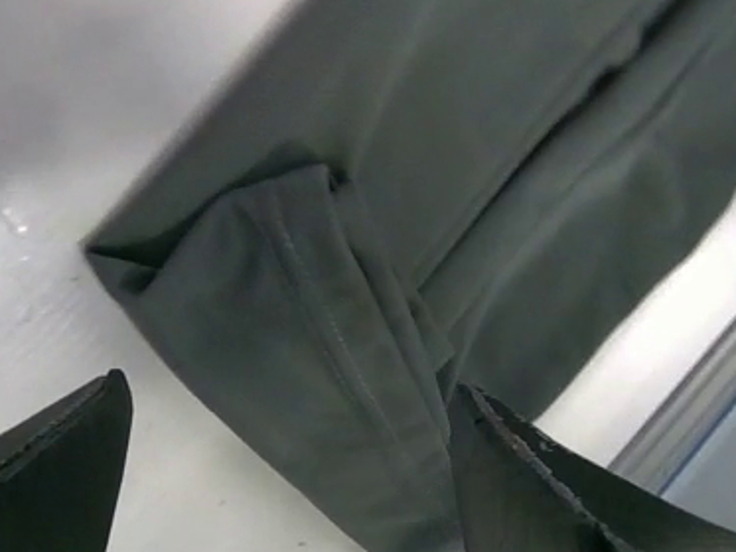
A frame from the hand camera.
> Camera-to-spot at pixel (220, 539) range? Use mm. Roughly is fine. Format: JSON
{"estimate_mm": 267}
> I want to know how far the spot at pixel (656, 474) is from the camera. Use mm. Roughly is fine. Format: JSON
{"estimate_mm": 493}
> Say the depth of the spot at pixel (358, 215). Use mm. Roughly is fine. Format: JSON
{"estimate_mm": 222}
